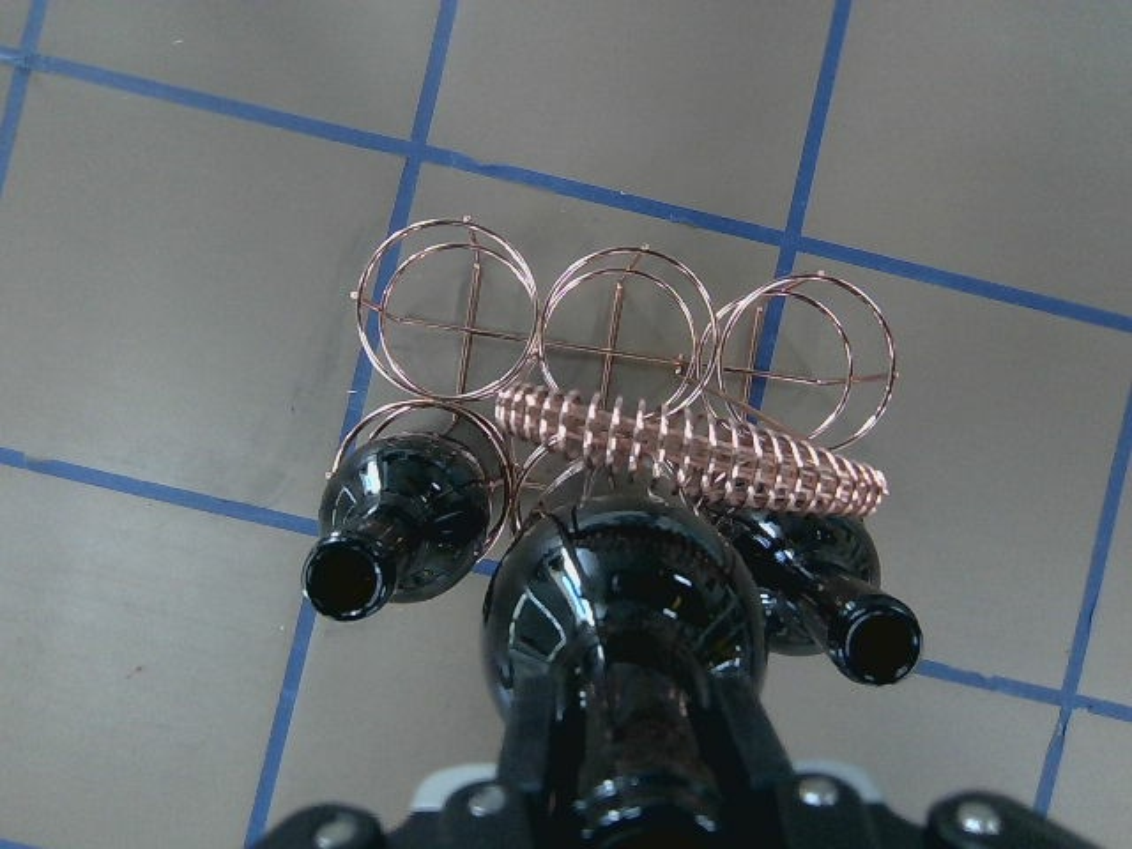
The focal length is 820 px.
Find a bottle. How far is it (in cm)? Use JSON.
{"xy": [407, 508], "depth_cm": 30.9}
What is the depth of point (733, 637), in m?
0.191
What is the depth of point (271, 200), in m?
0.495
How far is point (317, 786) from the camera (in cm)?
50.5
